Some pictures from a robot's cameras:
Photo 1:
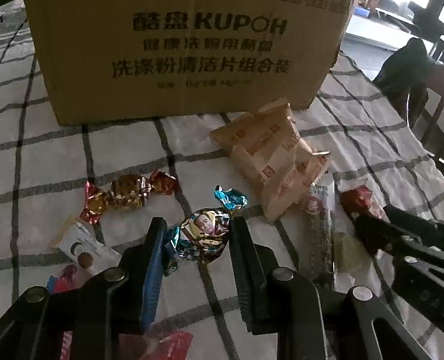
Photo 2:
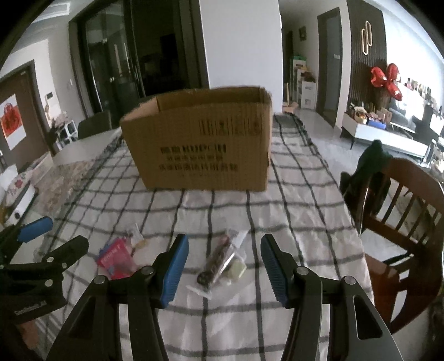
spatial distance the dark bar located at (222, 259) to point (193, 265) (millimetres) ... 40
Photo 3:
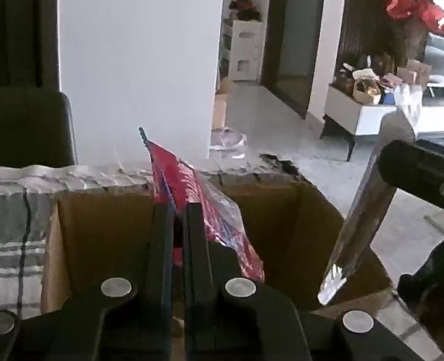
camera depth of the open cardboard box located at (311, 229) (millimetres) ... 357
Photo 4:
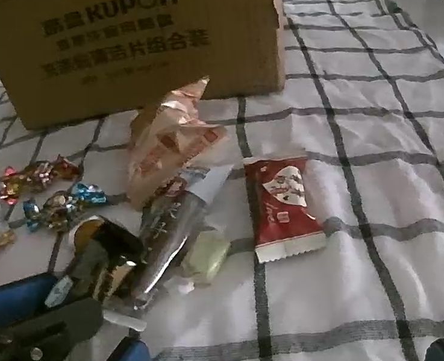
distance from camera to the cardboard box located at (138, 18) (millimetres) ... 231
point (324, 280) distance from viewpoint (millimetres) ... 156
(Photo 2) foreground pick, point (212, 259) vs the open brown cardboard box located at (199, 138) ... point (212, 259)
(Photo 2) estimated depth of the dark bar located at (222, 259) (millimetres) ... 193
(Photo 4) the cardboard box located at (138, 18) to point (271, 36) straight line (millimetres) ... 90
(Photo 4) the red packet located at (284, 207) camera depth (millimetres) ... 170
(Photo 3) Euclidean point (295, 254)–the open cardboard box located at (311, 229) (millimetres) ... 41
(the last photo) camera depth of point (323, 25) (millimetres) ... 353
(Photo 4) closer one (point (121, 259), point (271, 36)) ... point (121, 259)
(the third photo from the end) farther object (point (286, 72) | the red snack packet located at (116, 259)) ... point (286, 72)
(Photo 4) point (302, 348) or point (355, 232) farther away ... point (355, 232)
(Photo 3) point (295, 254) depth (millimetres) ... 384
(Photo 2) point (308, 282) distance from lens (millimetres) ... 63
